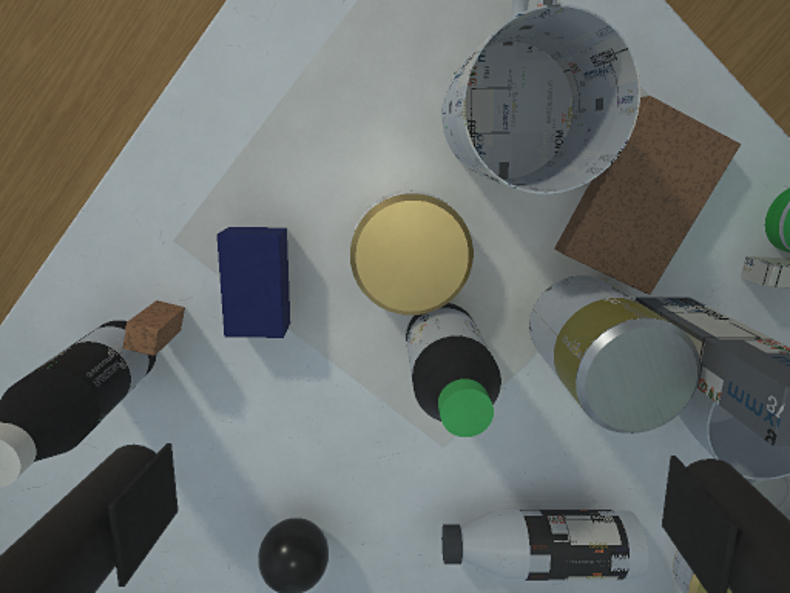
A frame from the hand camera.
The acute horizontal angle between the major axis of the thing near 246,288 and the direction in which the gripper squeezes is 89 deg.
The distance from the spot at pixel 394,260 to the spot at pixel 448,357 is 0.082 m.
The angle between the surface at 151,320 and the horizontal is 89 deg.
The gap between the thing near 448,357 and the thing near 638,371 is 0.040 m.
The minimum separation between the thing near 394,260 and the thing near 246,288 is 0.047 m.
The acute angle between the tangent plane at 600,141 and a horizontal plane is 90 deg.
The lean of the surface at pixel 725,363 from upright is 0 deg.
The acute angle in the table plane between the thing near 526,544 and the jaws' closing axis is 2 deg.
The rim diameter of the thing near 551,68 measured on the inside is 0.091 m.
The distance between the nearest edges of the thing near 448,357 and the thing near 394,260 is 0.004 m.
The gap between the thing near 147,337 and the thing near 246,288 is 0.037 m.
